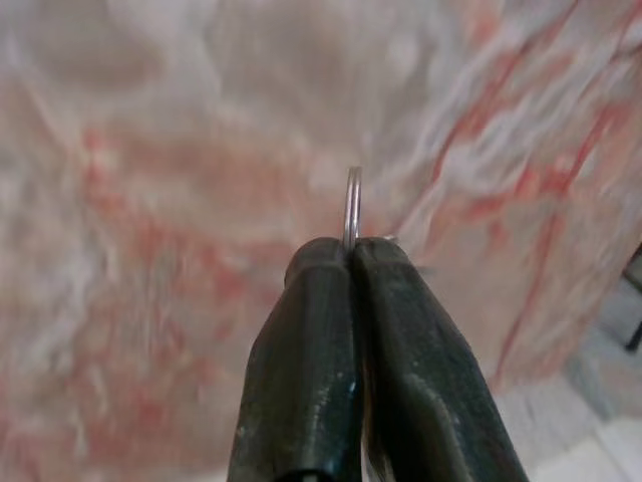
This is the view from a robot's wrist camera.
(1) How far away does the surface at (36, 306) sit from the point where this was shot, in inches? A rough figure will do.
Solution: Around 12 inches.
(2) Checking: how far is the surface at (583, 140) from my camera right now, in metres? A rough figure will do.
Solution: Around 0.38 metres.
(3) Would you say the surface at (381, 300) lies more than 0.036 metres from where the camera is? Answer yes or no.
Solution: Yes.
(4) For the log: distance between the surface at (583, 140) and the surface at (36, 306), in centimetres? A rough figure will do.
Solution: Around 48 centimetres.
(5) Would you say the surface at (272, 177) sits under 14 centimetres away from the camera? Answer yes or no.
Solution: No.
